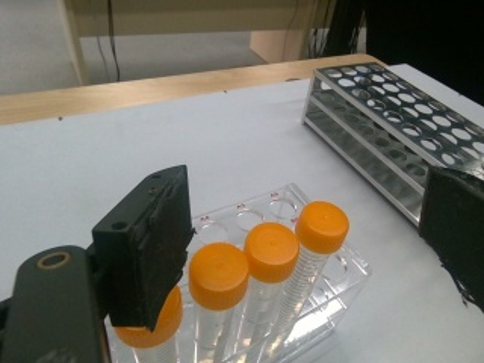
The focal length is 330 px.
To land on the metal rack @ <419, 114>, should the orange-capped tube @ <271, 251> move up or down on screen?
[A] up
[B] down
A
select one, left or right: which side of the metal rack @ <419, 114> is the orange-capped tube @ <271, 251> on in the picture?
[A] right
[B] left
B
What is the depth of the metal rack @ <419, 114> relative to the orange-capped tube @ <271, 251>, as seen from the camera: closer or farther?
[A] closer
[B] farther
B
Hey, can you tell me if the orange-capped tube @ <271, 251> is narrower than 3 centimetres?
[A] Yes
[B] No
A
